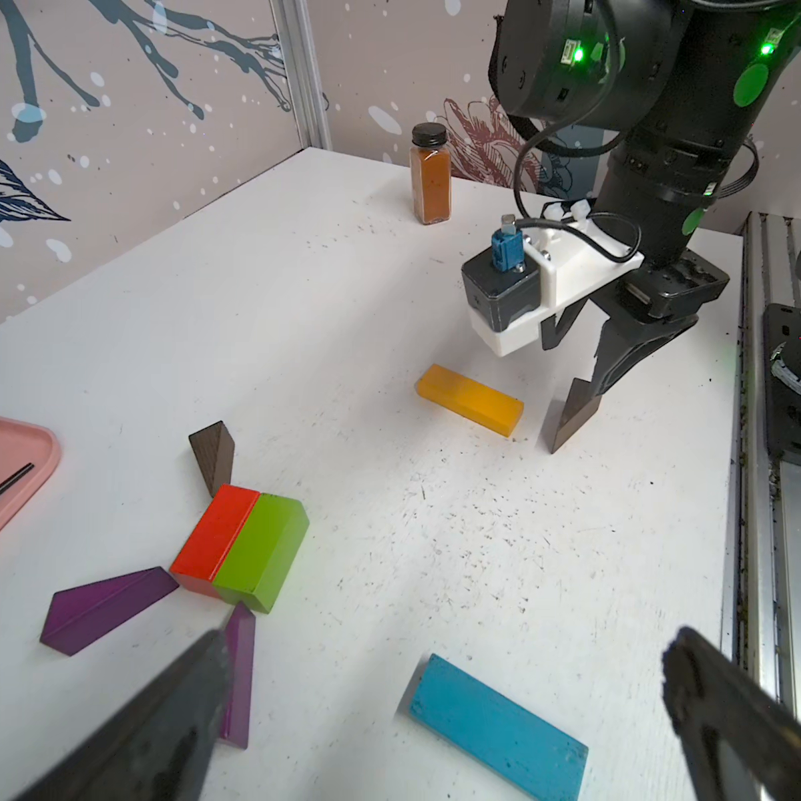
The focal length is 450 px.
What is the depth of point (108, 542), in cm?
31.5
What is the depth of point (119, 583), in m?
0.267
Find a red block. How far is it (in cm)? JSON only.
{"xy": [197, 563], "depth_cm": 27.5}
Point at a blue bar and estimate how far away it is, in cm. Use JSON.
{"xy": [504, 735], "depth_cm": 22.9}
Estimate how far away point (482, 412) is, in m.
0.372
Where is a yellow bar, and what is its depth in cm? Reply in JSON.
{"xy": [464, 396], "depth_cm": 38.4}
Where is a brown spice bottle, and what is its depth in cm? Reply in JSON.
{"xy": [429, 154], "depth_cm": 55.0}
